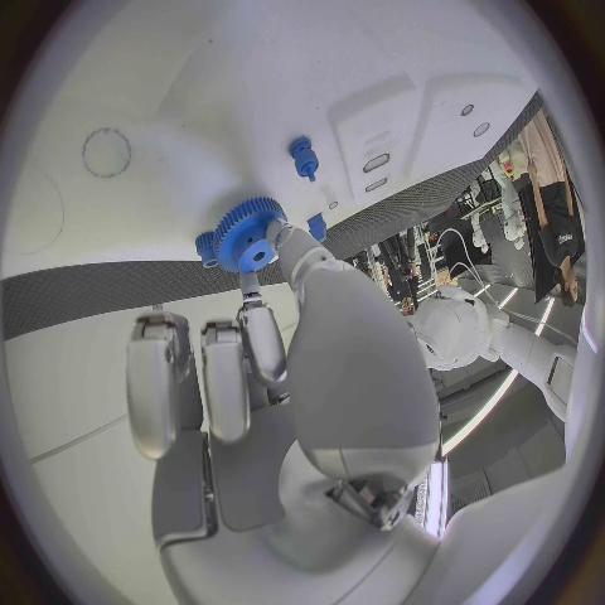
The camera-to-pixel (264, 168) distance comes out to 9.7 cm.
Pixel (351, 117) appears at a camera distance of 7.3 cm.
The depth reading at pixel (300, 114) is 6.8 cm.
